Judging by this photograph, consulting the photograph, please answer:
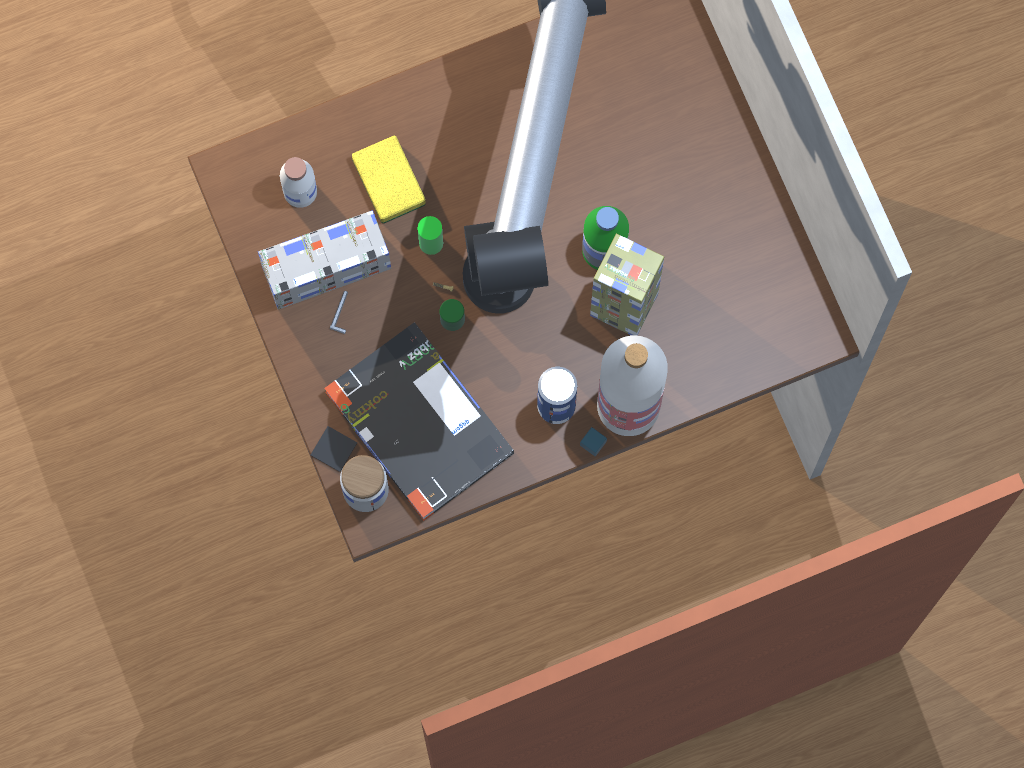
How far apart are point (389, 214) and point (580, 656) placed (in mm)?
893

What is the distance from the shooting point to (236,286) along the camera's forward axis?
5741mm

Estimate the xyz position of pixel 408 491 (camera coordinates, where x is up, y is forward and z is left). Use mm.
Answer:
(-147, 4736, 142)

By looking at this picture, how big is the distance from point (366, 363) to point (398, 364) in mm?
44

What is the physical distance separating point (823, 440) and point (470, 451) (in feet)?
2.750

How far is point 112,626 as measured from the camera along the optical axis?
561.7 cm

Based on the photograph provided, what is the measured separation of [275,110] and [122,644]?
935 millimetres

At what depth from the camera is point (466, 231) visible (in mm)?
4645

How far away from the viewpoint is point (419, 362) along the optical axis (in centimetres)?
477.6

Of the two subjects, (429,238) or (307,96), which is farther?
(307,96)

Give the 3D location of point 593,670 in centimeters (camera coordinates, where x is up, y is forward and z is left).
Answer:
(-34.9, 421.2, -9.9)

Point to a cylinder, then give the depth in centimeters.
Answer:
(452,314), 476.9 centimeters

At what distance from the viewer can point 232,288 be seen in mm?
5740

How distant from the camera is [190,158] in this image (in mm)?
4868

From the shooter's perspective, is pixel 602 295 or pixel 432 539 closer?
pixel 602 295

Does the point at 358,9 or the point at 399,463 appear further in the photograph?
the point at 358,9

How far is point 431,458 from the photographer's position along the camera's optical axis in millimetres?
4746

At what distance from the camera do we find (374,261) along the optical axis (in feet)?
15.623
